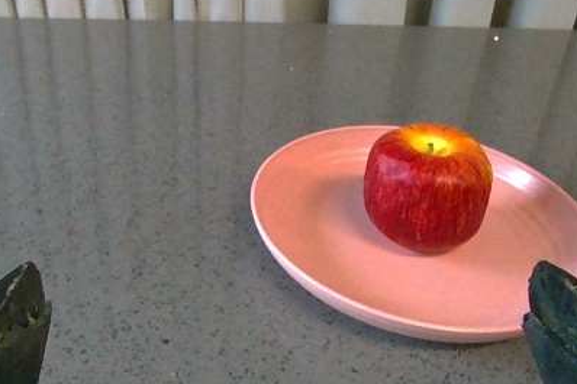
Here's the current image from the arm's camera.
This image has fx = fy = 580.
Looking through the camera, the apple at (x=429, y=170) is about thirty centimetres away.
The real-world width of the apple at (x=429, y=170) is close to seven centimetres.
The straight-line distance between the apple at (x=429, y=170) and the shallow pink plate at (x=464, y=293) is seven centimetres.
